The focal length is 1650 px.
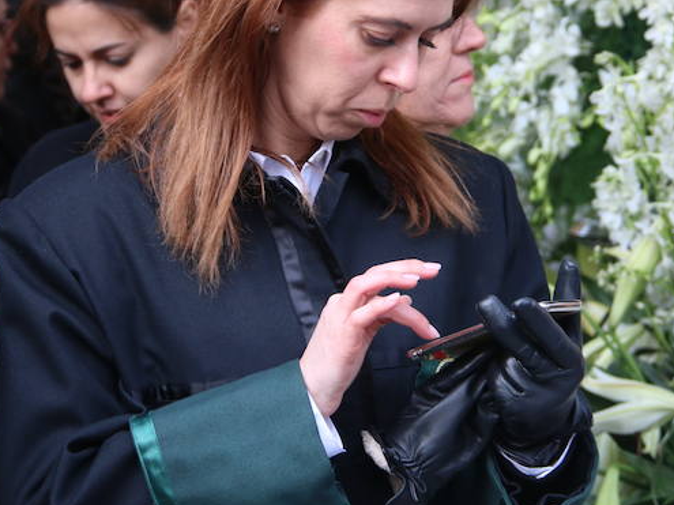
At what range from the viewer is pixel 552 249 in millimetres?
3367

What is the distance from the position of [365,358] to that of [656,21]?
1.25 metres

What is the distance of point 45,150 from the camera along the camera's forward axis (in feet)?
10.6

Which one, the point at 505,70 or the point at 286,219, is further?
the point at 505,70

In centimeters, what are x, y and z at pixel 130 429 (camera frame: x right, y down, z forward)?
(-21, 18, 171)

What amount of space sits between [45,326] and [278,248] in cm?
28

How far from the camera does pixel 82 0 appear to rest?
307 centimetres

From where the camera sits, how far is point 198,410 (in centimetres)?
169

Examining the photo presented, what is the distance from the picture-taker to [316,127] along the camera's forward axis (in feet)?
6.16

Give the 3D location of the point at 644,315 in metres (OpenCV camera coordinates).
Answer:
(0.54, 0.11, 2.90)

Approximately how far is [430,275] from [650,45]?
169 centimetres

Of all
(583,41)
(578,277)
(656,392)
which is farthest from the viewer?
(583,41)

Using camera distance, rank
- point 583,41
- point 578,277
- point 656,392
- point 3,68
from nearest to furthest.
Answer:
point 578,277, point 656,392, point 583,41, point 3,68

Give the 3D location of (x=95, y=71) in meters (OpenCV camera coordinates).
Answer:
(-0.44, -0.33, 3.05)

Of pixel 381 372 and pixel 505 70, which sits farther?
pixel 505 70

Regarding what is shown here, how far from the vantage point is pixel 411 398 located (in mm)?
1795

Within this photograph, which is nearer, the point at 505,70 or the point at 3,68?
the point at 505,70

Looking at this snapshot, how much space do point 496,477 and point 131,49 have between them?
4.83ft

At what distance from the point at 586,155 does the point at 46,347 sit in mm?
1703

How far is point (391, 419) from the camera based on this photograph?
6.08 ft

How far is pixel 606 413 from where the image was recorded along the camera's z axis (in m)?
2.68

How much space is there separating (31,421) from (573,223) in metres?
1.78

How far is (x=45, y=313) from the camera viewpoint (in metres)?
1.76
